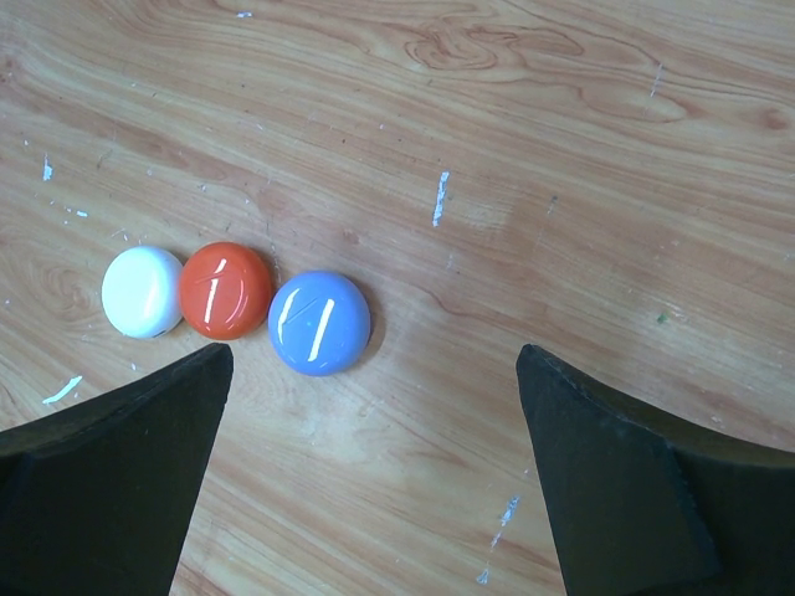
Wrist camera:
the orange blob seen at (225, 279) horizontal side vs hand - left
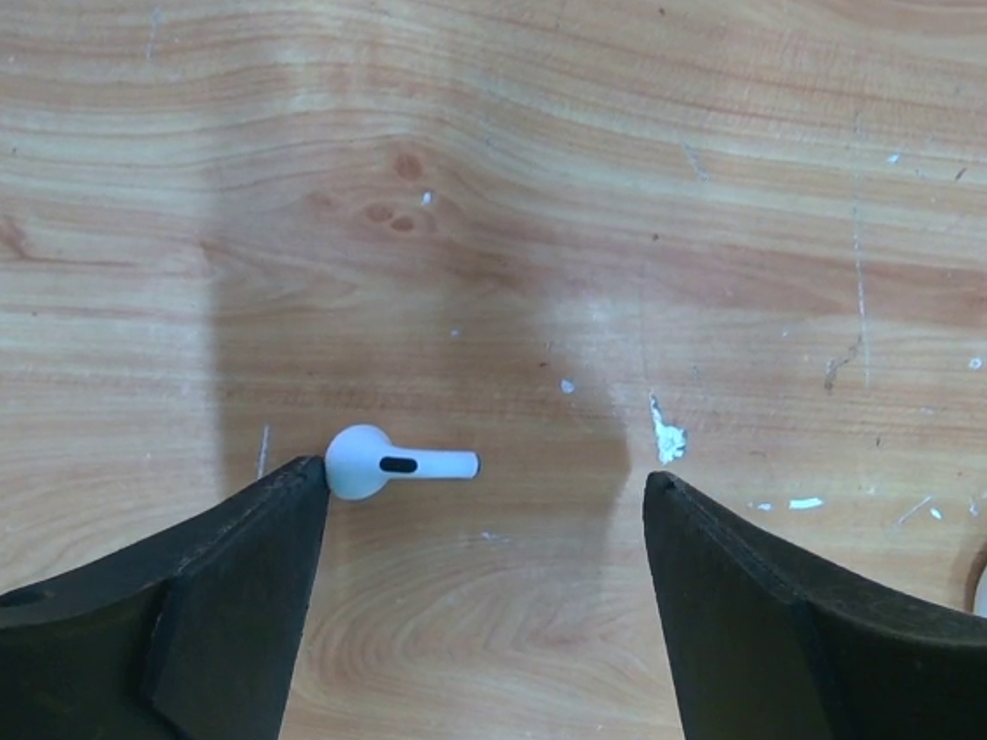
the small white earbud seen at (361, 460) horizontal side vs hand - left
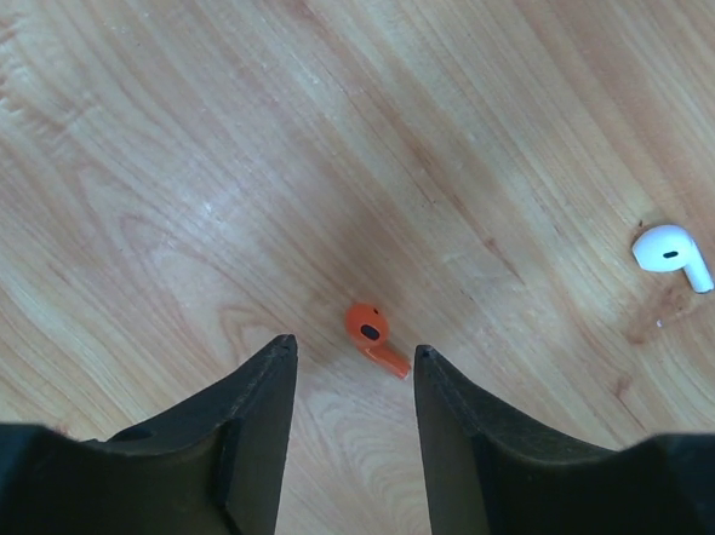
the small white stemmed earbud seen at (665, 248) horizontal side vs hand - right
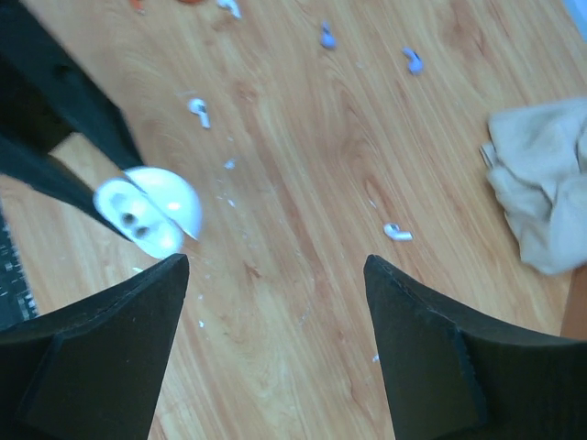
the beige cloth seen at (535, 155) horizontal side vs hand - right
